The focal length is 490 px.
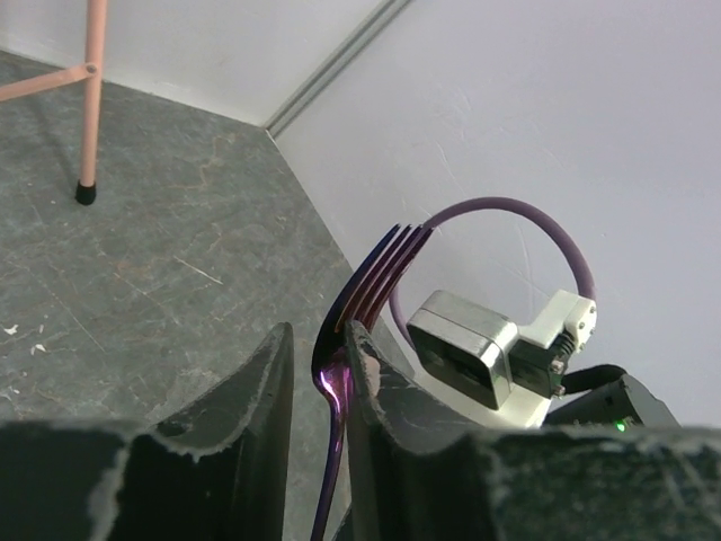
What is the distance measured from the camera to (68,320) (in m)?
0.40

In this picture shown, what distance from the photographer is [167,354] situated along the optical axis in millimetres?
466

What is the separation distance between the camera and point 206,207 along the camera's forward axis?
656 millimetres

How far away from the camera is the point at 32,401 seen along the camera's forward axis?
345 mm

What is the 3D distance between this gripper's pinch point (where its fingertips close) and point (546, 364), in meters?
0.10

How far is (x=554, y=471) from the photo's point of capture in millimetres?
33

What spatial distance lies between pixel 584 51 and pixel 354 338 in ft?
2.60

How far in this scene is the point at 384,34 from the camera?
0.89m

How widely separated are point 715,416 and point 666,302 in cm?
16.6

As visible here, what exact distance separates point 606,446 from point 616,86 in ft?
2.74

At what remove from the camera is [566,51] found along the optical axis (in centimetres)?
76.3

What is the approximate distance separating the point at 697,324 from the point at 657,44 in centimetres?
39.5

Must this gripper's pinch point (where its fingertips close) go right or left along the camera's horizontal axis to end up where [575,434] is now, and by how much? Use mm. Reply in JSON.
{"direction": "right", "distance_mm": 29}

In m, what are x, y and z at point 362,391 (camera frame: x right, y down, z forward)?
(0.000, 0.023, 0.092)

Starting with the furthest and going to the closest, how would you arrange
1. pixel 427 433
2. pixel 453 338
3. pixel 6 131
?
pixel 6 131 > pixel 453 338 > pixel 427 433

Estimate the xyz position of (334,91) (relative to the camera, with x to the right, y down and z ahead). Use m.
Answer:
(-0.053, -0.345, 0.940)

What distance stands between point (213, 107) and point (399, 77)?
33.8 cm

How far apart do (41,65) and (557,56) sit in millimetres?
723

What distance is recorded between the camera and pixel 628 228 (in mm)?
741

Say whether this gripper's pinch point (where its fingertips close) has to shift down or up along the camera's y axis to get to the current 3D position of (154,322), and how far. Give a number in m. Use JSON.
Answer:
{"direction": "down", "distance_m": 0.034}

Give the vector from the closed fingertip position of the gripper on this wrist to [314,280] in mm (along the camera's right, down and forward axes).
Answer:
(-61, -4, 625)

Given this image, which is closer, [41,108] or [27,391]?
[27,391]

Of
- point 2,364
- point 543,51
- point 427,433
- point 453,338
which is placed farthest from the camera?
point 543,51

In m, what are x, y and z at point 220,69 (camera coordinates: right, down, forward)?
(-0.232, -0.331, 0.783)

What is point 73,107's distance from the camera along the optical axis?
22.08 inches

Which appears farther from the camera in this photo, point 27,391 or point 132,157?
point 132,157

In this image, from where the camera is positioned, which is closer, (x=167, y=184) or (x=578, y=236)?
(x=167, y=184)
